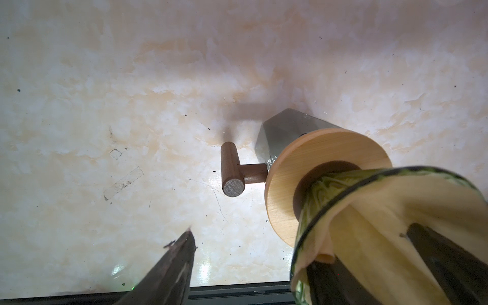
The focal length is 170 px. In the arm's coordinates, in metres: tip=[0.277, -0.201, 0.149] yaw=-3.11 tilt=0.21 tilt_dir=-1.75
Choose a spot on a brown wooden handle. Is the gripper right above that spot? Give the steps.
Brown wooden handle: pixel (238, 175)
Where the gripper would land: (242, 194)
Gap right in the picture: about -0.003 m
Gap up in the picture: about 0.016 m
Picture right, in the arm's axes = (cos(yaw), sin(yaw)) = (cos(-3.11), sin(-3.11)) = (-1.000, -0.032)
Picture up, in the arm's axes = (-sin(yaw), cos(yaw)) = (0.032, -1.000)
Move = gap right * picture right + gap up * picture up = -0.003 * (-1.000, -0.032) + 0.016 * (0.032, -1.000) = (0.004, -0.016) m
New position = tip + move = (0.277, -0.201) + (0.004, -0.016) = (0.281, -0.217) m
Distance to move = sqrt(0.004^2 + (-0.016)^2) = 0.016 m
Lined up (within 0.02 m)? 0.016 < 0.02, so yes
